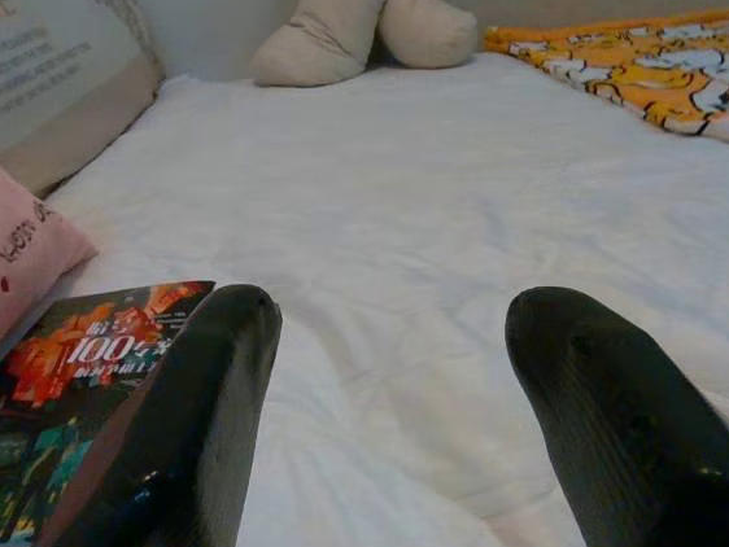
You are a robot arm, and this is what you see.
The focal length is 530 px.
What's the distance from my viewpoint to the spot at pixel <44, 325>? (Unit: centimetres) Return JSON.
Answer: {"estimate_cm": 40}
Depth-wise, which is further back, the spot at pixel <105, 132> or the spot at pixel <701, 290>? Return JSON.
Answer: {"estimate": "spot at pixel <105, 132>"}
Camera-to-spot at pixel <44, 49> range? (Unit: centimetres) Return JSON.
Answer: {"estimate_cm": 74}
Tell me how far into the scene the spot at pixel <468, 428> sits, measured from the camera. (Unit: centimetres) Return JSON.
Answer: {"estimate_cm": 30}
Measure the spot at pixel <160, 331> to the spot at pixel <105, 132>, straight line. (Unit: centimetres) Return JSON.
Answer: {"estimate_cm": 60}
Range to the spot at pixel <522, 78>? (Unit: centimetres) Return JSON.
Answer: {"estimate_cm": 99}
